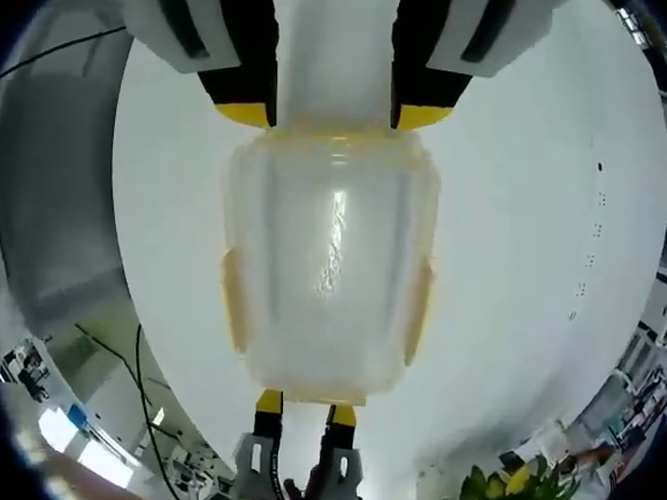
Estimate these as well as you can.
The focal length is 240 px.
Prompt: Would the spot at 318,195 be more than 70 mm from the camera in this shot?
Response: Yes

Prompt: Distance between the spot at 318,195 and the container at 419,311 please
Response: 133 mm

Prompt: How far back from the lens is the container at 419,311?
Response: About 205 mm from the camera.

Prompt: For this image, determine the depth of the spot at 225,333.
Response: The spot at 225,333 sits about 232 mm away.

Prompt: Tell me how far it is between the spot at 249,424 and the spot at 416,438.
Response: About 267 mm.

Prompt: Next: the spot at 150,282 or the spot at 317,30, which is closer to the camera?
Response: The spot at 317,30, it seems.

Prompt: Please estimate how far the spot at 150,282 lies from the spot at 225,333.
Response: It comes to 108 mm.

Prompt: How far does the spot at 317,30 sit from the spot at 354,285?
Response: It's about 215 mm.

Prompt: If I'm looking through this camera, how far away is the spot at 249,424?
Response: 297 mm.

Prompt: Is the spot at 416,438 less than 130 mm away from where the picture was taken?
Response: No

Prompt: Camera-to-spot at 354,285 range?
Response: The camera is 193 mm from the spot at 354,285.

